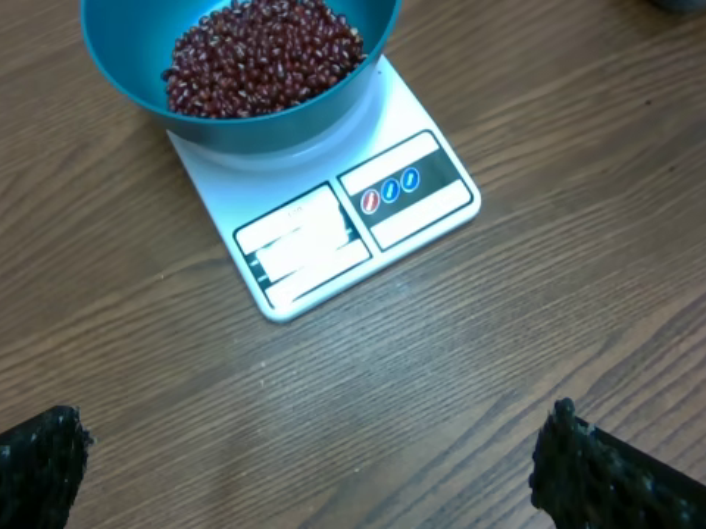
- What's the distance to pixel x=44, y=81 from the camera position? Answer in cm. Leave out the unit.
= 34.7
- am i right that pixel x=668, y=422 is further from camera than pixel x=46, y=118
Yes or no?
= No.
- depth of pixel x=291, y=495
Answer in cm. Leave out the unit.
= 26.2
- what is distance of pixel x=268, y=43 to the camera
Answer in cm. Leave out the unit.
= 28.1
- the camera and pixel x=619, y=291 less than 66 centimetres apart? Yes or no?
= Yes.
